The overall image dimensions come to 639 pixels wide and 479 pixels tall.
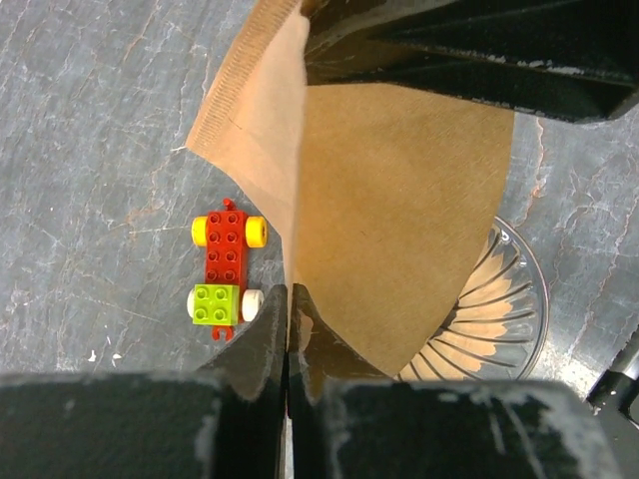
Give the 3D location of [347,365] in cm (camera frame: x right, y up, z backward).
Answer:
(0.5, -2.4, -8.2)

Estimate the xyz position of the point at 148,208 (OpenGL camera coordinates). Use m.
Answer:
(-0.165, 0.030, -0.406)

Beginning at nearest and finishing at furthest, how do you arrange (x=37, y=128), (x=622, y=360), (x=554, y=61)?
1. (x=554, y=61)
2. (x=622, y=360)
3. (x=37, y=128)

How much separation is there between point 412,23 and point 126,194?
0.387m

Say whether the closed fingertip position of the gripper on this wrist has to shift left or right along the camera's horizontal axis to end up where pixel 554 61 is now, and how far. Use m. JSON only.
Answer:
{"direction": "right", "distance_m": 0.053}

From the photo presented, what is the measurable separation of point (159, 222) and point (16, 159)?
0.181 m

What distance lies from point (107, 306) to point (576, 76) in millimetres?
409

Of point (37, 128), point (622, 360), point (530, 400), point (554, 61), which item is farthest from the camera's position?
point (37, 128)

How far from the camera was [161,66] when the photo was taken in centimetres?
42.7

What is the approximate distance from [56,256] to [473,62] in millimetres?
433

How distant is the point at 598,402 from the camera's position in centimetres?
33.8

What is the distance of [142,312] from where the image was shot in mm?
392

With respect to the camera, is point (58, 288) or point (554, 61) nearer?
point (554, 61)

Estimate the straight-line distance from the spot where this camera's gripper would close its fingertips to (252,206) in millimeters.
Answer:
255

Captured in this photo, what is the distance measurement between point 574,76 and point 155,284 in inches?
14.71

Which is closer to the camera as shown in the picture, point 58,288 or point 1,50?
point 58,288

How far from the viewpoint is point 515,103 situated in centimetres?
10.2

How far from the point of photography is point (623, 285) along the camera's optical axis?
1.141ft

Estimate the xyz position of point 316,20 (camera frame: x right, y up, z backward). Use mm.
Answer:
(-1, 46, -91)

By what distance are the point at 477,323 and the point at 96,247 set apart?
1.150 ft

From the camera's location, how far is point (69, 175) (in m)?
0.422

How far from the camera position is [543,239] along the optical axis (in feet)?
1.180

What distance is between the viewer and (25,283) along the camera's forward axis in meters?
0.410

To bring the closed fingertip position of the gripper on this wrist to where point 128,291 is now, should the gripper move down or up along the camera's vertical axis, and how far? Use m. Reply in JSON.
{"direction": "down", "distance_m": 0.030}

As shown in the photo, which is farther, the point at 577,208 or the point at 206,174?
the point at 206,174

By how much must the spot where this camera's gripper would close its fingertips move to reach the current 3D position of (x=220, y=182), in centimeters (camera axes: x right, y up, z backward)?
(-8.3, 7.3, -25.2)

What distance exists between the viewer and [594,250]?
1.161 feet
